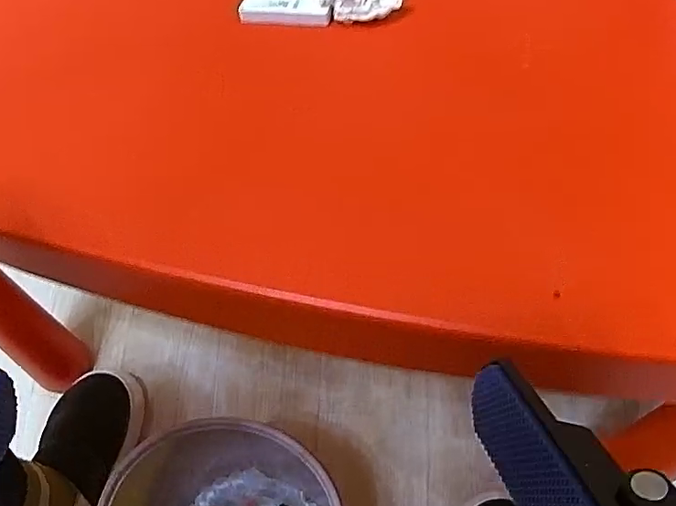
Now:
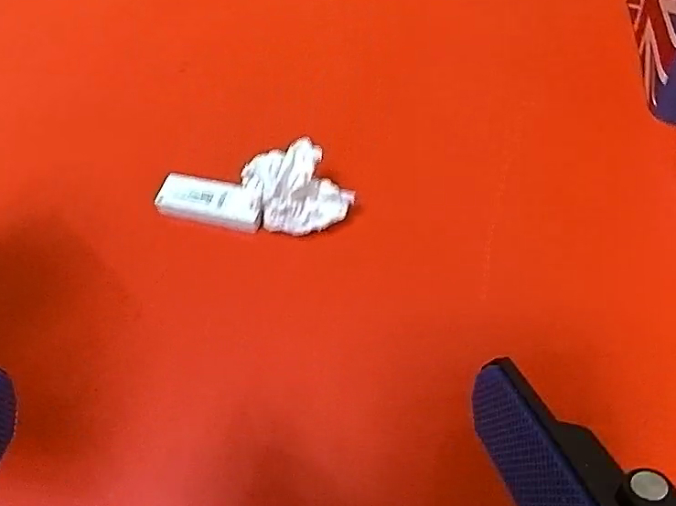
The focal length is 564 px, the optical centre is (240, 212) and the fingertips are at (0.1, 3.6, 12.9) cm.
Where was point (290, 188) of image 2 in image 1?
out of view
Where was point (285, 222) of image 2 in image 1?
[353, 10]
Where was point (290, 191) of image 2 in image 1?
out of view
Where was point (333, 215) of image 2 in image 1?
[391, 4]
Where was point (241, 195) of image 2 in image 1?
out of view
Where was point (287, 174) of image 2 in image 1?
out of view
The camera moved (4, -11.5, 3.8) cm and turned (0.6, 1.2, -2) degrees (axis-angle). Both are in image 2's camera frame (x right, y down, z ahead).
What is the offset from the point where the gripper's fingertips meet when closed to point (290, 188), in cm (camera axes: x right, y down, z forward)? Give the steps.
Match in image 1: out of view, so can't triangulate
Depth by eye ≈ 26.0 cm
Right of the camera = (x − centre x) × depth / focal length = (290 − 240) × 26.0 / 564 = 2.3 cm
Down from the camera = (y − centre y) × depth / focal length = (188 − 212) × 26.0 / 564 = -1.1 cm
Offset = (right, down, depth) − fingertips = (2.3, -1.1, 26.0) − (0.1, 3.6, 12.9) = (2.2, -4.7, 13.1) cm
If I closed now, would that point be between the fingertips? no
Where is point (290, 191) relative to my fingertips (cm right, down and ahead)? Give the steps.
Match in image 1: out of view, so can't triangulate
Depth by eye ≈ 25.9 cm
Right of the camera = (x − centre x) × depth / focal length = (290 − 240) × 25.9 / 564 = 2.3 cm
Down from the camera = (y − centre y) × depth / focal length = (191 − 212) × 25.9 / 564 = -1.0 cm
Offset = (right, down, depth) − fingertips = (2.3, -1.0, 25.9) − (0.1, 3.6, 12.9) = (2.2, -4.6, 13.0) cm
If I closed now, would that point be between the fingertips? no
